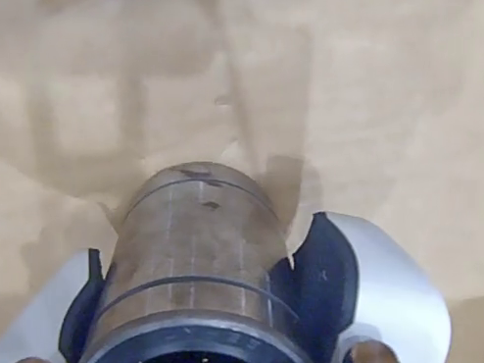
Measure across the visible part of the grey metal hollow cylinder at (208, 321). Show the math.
Real size ≈ 4.5 cm
Endpoints: (84, 350), (296, 301)
Size in pixels = √((296 − 84)² + (350 − 301)²) = 218 px
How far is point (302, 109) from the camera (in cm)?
13.0
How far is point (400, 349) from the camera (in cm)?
9.1
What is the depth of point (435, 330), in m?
0.09
